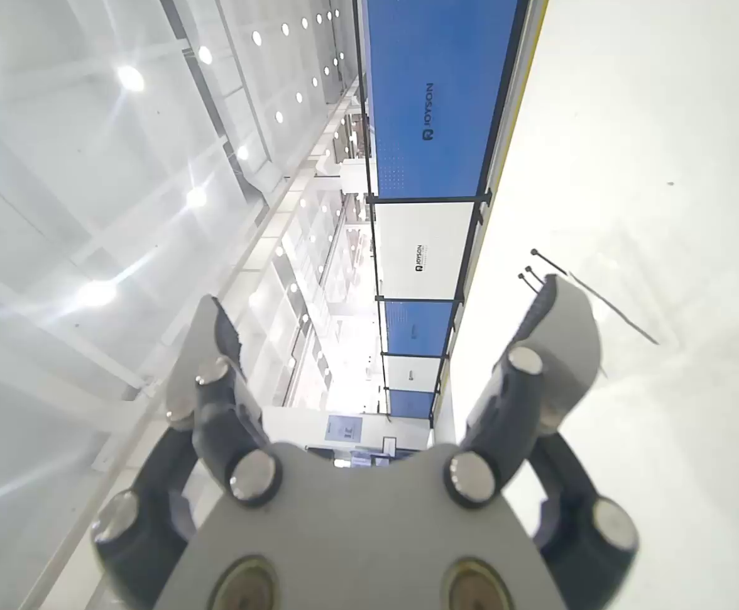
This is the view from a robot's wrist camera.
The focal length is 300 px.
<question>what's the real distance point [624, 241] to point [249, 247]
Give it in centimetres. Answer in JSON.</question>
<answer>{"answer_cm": 520.3}</answer>
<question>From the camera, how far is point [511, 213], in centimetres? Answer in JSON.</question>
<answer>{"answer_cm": 39.2}</answer>
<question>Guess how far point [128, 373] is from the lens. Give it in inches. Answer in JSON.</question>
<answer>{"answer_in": 144.0}</answer>
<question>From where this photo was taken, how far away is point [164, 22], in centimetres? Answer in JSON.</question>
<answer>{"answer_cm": 289.0}</answer>
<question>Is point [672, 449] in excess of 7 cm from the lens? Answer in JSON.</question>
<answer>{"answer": true}</answer>
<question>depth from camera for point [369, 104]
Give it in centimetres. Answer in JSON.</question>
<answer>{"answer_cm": 201.6}</answer>
